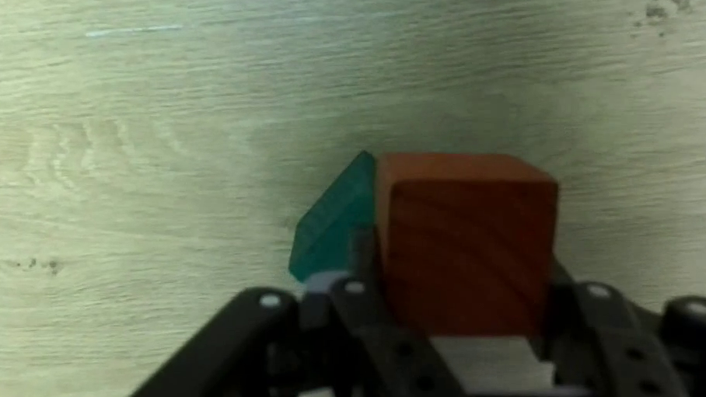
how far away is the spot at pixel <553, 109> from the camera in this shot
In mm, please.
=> I'd estimate 259 mm.
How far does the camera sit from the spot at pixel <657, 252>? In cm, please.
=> It's about 28.2 cm away.
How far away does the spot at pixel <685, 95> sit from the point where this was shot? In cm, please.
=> The depth is 25.7 cm.
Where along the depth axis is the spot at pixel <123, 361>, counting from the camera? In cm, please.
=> The depth is 30.4 cm.
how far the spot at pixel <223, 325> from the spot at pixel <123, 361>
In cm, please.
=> It comes to 22.9 cm.
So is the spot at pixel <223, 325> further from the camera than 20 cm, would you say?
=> no
